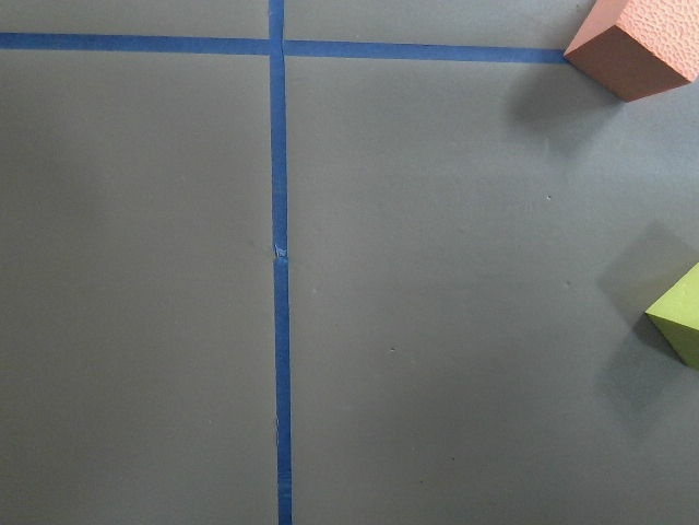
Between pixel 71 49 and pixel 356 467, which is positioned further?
pixel 356 467

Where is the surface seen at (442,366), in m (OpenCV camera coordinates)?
(0.066, 0.072, 0.363)

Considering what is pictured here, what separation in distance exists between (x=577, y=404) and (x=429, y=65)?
0.874 feet

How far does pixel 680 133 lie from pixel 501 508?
303 mm

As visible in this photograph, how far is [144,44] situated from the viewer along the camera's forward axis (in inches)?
12.52

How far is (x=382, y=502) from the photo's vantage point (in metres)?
0.37

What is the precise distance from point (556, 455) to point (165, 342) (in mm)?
295

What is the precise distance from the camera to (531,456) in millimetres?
378

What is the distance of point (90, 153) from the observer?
321mm

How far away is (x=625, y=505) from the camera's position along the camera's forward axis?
39.2 centimetres

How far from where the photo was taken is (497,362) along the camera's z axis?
367 mm

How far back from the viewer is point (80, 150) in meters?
0.32

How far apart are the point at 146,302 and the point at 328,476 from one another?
0.17 meters

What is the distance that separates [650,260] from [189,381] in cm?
34.0

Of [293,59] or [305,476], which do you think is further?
[305,476]

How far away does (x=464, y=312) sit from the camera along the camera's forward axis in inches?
14.19

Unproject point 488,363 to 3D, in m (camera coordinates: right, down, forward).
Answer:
(0.100, 0.071, 0.367)

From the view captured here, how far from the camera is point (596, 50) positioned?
1.059 feet

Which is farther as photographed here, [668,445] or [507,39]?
[668,445]

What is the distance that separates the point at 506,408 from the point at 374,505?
119mm

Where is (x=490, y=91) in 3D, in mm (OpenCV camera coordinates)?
(96, -118, 346)

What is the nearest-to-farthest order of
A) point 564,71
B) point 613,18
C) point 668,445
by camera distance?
point 613,18 < point 564,71 < point 668,445

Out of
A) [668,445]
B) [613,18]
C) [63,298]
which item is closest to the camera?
[613,18]
